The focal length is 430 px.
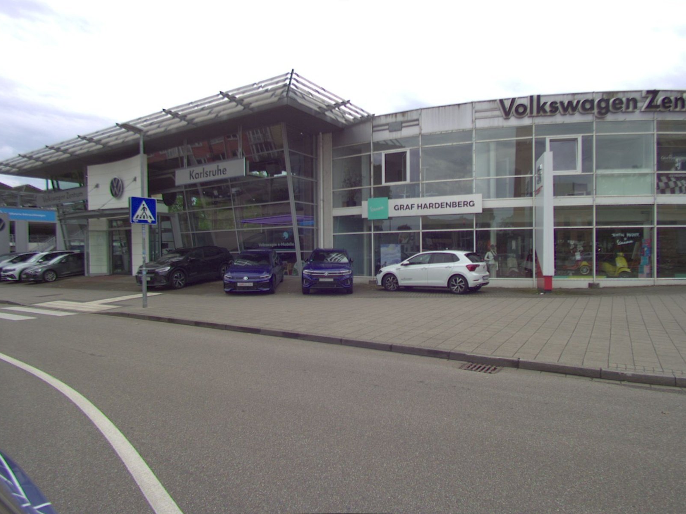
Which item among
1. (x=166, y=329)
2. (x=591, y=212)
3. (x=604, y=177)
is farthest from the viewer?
(x=591, y=212)

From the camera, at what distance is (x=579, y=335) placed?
24.7ft

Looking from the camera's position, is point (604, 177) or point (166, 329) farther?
point (604, 177)

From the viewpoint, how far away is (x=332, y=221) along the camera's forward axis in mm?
20047

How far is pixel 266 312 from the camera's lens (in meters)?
11.0

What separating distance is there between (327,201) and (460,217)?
6128 millimetres

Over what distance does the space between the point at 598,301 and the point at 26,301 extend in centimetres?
1899

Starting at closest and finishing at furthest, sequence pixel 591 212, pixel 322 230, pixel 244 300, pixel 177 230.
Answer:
pixel 244 300
pixel 591 212
pixel 322 230
pixel 177 230

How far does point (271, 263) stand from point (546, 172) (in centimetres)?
1007

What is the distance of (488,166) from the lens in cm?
1824

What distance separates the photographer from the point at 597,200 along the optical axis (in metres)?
16.1

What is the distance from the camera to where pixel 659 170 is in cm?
1584

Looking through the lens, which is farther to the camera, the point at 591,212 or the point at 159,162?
the point at 159,162

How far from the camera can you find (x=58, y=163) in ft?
85.7

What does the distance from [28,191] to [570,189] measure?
195ft

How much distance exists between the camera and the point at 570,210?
16.8m

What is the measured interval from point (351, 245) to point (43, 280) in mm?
17024

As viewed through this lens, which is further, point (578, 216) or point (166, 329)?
point (578, 216)

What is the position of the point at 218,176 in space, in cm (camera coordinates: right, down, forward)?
(-557, -350, 1916)

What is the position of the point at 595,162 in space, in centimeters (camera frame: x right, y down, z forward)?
(1137, -416, 1918)

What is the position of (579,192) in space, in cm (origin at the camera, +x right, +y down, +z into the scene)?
(1013, -271, 1824)

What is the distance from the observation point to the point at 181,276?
688 inches

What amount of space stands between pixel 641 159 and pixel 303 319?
15.8 meters
